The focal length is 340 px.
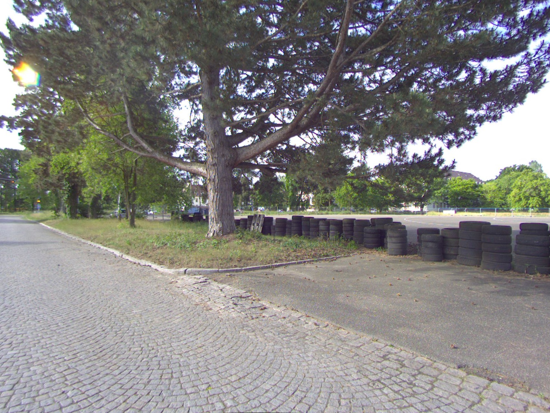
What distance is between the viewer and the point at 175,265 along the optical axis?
8.28 meters

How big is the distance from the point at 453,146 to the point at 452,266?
5065mm

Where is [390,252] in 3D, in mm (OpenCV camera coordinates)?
(3778, 1457, 11223)

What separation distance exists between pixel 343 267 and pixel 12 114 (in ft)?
118

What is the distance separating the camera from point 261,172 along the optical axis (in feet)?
54.1

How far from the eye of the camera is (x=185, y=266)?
8.21 metres

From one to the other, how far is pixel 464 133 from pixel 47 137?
1840cm

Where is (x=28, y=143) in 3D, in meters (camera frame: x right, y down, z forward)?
(-22.99, -5.66, 30.69)

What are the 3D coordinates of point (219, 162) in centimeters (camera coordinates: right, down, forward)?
(-200, -152, 1204)

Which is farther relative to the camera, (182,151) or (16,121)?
(16,121)

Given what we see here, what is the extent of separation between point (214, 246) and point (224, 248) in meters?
0.38

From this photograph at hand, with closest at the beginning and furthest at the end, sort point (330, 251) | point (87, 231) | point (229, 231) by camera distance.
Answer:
point (330, 251) < point (229, 231) < point (87, 231)

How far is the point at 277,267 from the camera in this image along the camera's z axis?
8684mm

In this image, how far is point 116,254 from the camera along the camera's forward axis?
37.6ft

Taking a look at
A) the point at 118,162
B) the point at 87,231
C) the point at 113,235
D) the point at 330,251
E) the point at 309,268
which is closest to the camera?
the point at 309,268

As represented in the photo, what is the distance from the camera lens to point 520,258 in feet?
27.4

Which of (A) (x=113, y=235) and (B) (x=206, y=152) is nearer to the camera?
(B) (x=206, y=152)

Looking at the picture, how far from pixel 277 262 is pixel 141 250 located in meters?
4.71

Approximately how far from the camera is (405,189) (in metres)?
12.8

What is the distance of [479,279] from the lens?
23.2 ft

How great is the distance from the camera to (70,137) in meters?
16.6

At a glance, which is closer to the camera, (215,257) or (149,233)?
(215,257)

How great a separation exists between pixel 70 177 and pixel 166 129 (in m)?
16.1
